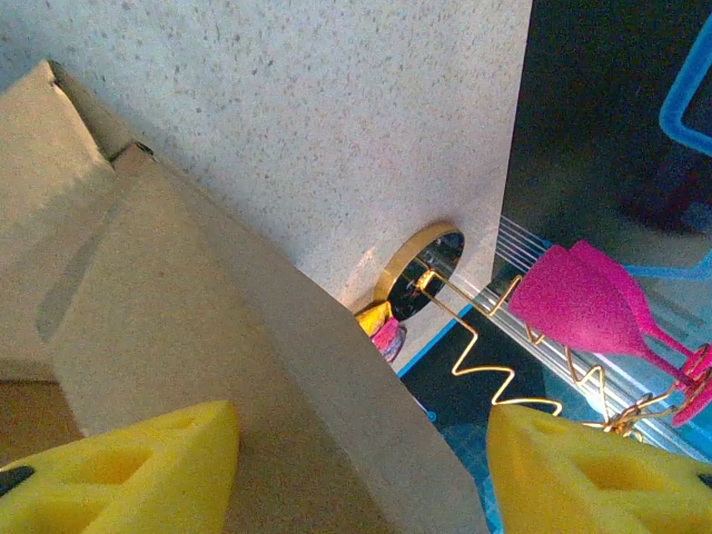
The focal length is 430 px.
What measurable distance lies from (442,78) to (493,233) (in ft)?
1.282

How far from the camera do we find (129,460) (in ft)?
0.233

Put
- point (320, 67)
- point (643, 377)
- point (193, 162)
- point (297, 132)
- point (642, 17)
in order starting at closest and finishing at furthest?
point (193, 162) → point (320, 67) → point (297, 132) → point (642, 17) → point (643, 377)

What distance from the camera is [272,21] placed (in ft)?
0.797

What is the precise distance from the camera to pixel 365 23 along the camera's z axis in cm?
28.7

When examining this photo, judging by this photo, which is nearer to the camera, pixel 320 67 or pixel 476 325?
pixel 320 67

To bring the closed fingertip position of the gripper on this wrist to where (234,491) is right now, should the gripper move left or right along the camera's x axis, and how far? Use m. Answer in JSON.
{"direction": "left", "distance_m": 0.028}

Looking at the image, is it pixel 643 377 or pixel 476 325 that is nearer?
pixel 643 377

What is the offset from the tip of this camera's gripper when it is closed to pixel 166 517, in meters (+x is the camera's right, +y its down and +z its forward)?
(-0.029, 0.002, -0.031)

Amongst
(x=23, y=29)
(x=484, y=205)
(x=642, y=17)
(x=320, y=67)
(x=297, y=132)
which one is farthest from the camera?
(x=484, y=205)

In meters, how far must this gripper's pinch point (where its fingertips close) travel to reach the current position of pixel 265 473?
0.024

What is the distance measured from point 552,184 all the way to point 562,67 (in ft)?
0.539

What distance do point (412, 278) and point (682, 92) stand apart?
320mm

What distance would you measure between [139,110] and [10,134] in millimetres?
83

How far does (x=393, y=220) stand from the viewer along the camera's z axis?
1.537ft

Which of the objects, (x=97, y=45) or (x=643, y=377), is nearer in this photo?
(x=97, y=45)

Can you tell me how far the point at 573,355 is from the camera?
812 millimetres

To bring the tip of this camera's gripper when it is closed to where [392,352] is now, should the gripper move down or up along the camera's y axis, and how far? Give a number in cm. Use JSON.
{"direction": "down", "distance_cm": 8.0}

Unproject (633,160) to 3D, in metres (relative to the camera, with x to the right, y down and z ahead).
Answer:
(0.284, -0.108, 0.438)

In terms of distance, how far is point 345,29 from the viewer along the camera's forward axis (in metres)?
0.279

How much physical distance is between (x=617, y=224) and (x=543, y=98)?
7.01 inches

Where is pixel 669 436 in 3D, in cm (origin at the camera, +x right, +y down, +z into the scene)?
(52.7, 28.6, 72.0)

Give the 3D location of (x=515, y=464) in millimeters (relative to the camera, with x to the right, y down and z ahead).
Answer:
(29, 36, 77)

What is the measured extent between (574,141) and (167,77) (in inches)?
16.89

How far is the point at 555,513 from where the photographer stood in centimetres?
6.2

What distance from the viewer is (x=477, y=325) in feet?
2.988

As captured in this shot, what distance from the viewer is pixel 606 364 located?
74.4cm
